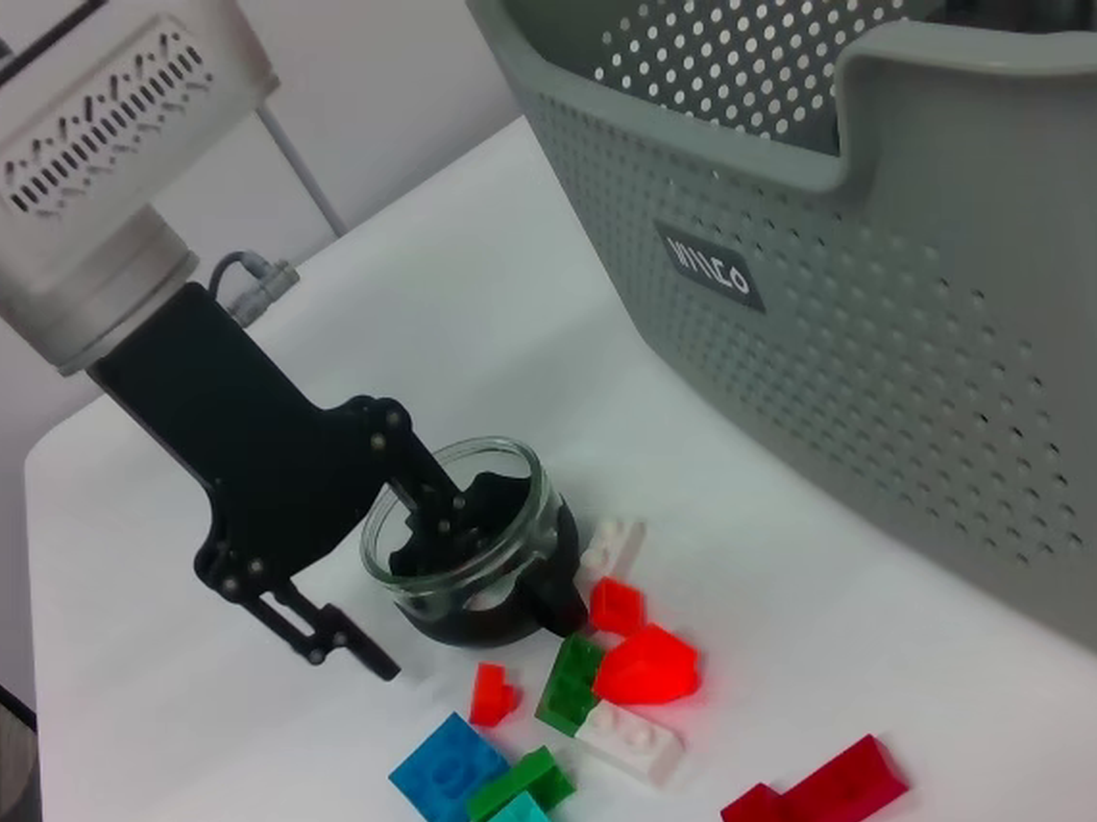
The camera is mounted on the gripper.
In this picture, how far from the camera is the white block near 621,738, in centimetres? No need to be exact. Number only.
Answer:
37
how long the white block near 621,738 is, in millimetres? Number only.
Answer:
33
